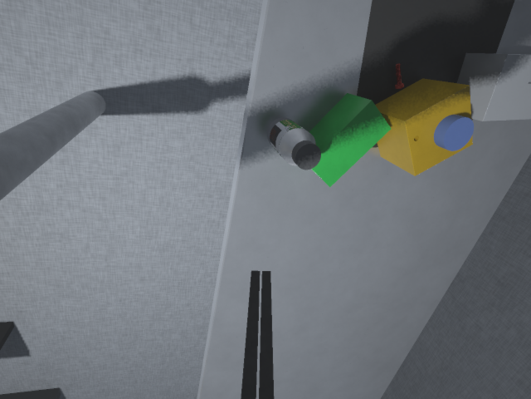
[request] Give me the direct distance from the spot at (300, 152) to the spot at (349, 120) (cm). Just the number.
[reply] 9
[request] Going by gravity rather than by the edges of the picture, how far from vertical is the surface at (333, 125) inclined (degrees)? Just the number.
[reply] 0
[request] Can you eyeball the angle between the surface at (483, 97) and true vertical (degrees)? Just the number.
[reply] 0
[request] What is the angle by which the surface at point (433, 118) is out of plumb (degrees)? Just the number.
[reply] 90
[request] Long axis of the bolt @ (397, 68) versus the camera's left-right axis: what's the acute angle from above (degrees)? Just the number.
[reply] 72
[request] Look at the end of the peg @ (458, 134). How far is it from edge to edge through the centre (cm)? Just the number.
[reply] 4
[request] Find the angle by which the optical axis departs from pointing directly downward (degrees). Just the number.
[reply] 31
